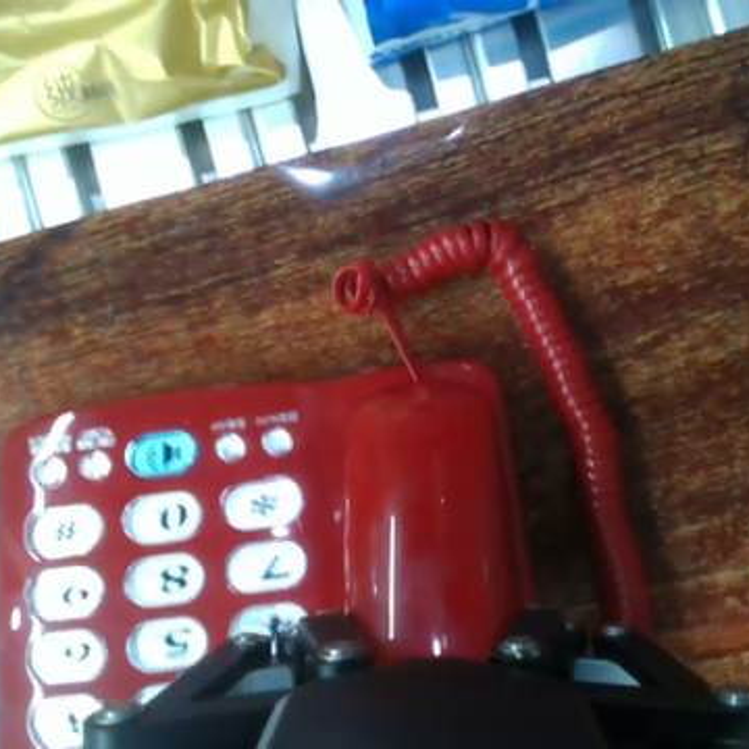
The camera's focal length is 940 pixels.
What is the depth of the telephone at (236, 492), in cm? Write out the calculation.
Physical size ≈ 19.3 cm
Opposite edges: (0, 540), (606, 417)
Size in the image = √((606 - 0)² + (540 - 417)²) = 618 px
Depth = focal length × physical size / size in the image = 940 × 19.3 / 618 = 29.4 cm
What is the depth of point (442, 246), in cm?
30.9
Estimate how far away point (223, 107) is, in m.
0.311
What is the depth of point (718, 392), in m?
0.314
